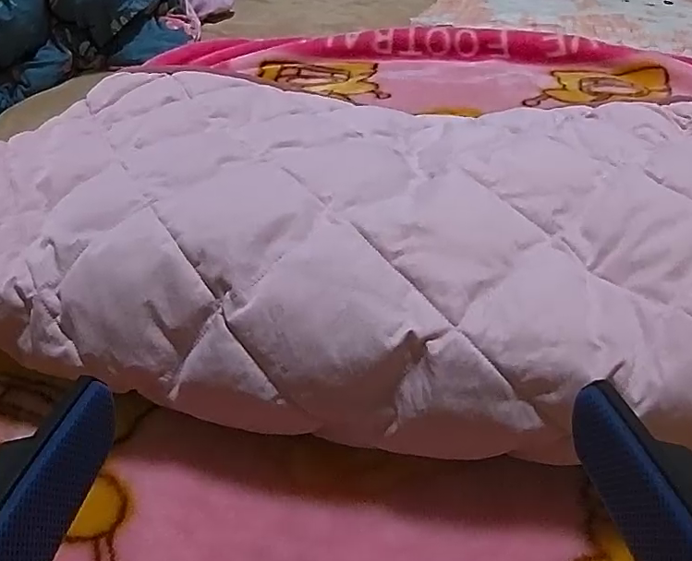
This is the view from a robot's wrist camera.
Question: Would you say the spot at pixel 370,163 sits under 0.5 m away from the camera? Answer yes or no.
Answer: yes

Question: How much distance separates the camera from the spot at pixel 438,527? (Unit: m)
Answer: 0.232

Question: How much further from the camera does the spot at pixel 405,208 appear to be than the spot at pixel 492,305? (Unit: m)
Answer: 0.039

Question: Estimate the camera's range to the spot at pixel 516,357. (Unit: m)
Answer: 0.203

